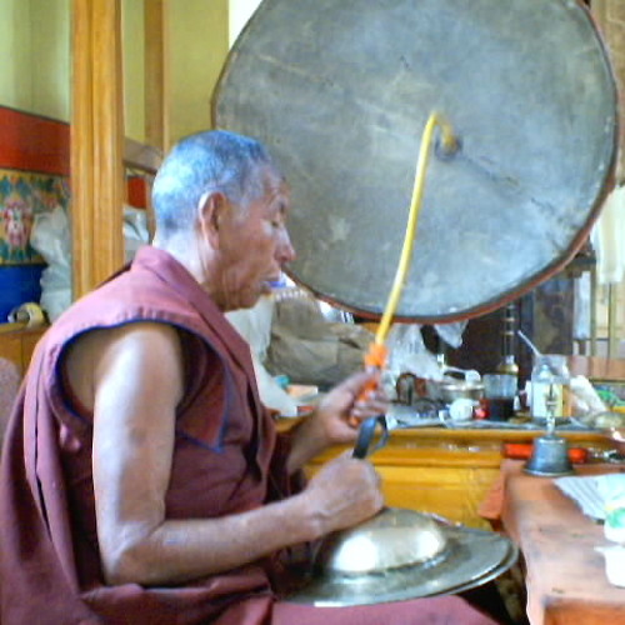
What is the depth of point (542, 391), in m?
2.383
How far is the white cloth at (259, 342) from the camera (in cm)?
267.6
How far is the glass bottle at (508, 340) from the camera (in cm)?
292.6
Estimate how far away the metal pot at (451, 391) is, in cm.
257.8
